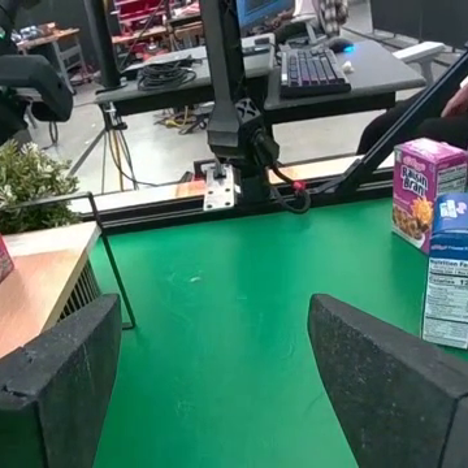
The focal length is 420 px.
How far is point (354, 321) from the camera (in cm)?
8.7
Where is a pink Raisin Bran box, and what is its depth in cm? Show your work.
Location: (429, 163)
Opposite edges: (419, 248), (434, 141)
Span in the image = sqrt((434 - 419)^2 + (248 - 141)^2) = 108 px
Physical span: about 12.7 cm
Depth = focal length * physical span / span in the image = 420 * 12.7 / 108 = 49.4 cm
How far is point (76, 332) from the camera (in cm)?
8.1
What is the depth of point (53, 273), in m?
0.367
